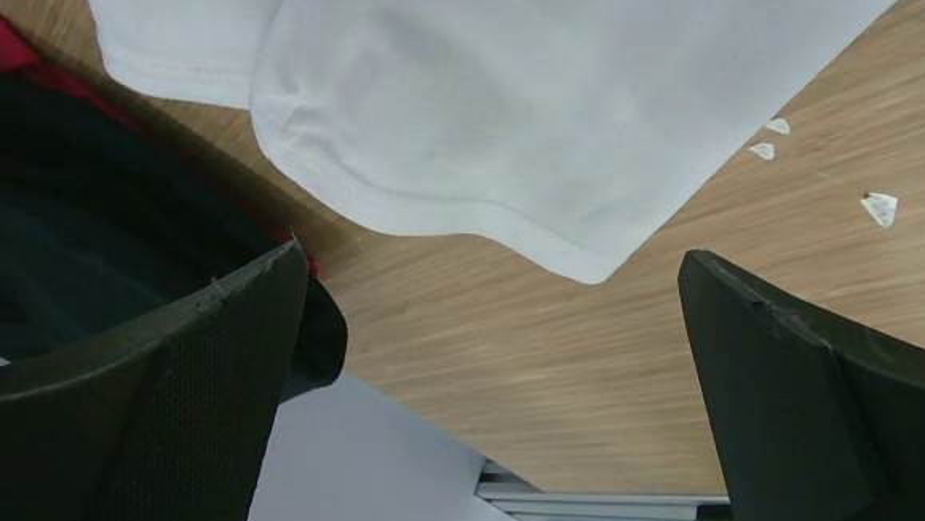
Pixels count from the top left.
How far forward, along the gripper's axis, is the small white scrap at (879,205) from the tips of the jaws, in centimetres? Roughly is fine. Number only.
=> 3
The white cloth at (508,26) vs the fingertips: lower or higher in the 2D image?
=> higher
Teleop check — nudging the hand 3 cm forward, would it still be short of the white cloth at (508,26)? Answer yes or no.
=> yes
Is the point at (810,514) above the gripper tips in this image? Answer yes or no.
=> no
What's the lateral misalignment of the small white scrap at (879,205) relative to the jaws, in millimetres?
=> right 114
